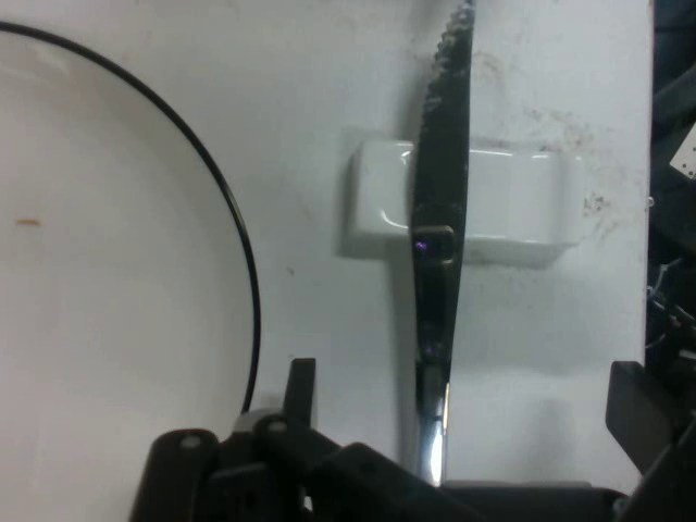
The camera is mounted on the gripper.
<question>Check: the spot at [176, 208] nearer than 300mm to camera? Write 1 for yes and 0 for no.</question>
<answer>1</answer>
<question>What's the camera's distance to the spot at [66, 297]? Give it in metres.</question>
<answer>Roughly 0.21m.</answer>
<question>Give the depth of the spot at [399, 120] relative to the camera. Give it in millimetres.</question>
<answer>Roughly 228mm.</answer>
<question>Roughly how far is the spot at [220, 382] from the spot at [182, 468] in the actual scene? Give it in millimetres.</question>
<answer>Roughly 101mm.</answer>
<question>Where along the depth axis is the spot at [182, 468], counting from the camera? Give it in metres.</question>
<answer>Roughly 0.11m.</answer>
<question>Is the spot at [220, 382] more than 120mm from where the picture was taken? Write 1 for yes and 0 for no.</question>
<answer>1</answer>
